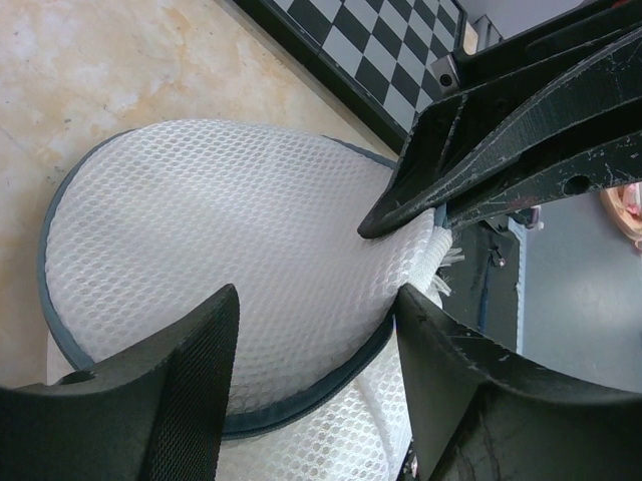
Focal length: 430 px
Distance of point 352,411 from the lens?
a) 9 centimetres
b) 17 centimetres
b
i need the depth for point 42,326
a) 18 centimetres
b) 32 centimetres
a
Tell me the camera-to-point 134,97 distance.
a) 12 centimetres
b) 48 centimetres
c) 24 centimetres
c
